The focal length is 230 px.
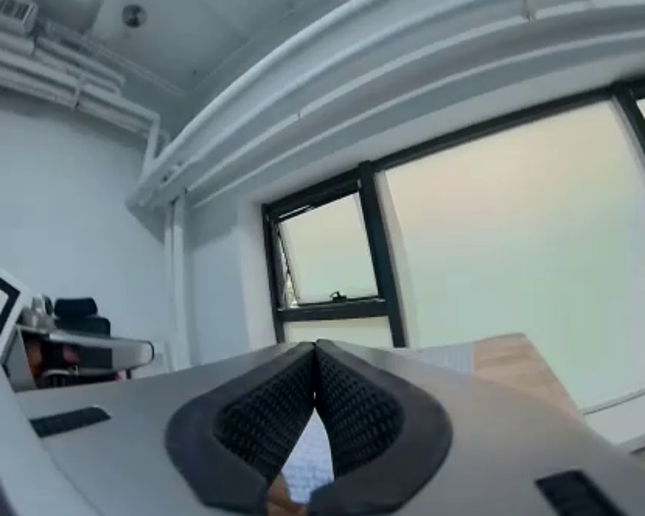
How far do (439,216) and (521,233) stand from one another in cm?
46.5

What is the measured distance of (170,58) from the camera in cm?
151.5

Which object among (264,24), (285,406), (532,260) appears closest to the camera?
(285,406)

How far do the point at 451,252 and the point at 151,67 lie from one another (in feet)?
9.992

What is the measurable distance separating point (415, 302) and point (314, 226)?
0.907 m

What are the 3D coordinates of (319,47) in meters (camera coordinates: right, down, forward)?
(-0.008, -0.949, 0.819)

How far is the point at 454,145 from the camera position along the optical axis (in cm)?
119.4

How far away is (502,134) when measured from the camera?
1055 millimetres

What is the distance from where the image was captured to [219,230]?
1805mm

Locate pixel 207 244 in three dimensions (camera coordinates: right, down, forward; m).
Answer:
(-0.987, -0.097, 1.899)

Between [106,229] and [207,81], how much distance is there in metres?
1.806

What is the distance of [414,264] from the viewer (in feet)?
4.458

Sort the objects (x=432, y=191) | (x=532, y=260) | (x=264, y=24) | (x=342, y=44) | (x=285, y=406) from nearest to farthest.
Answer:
(x=285, y=406) → (x=342, y=44) → (x=532, y=260) → (x=432, y=191) → (x=264, y=24)

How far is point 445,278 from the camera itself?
1262 millimetres

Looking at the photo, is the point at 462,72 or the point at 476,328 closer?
the point at 462,72

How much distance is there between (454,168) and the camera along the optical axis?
122.0 cm

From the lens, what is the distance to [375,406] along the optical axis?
0.228ft

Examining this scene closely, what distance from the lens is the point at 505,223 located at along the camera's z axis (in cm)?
108.4

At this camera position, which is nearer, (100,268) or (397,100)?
(397,100)

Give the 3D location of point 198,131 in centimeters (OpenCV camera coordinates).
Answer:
(-71.6, -71.0, 112.6)

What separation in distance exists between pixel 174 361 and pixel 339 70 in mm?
2410

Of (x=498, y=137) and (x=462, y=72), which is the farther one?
(x=498, y=137)

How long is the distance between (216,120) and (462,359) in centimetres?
155.7
